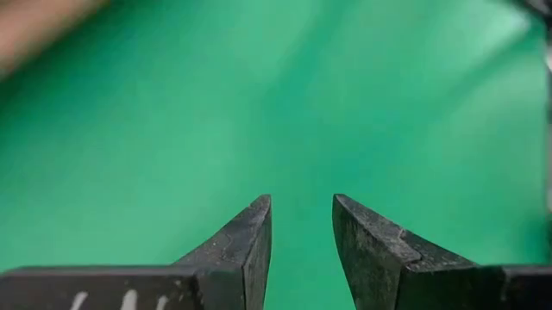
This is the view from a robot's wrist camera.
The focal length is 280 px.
Q: distance between the surface at (305, 108) and the surface at (482, 99), in mm? Answer in JSON.
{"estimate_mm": 270}
I'm trying to figure out how much farther back the surface at (392, 58) is than the surface at (305, 108). Any idea, in mm? Answer in JSON.
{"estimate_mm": 65}
So how far is the surface at (84, 245) from the surface at (392, 58), in mm? Answer in JSON.
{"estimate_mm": 375}
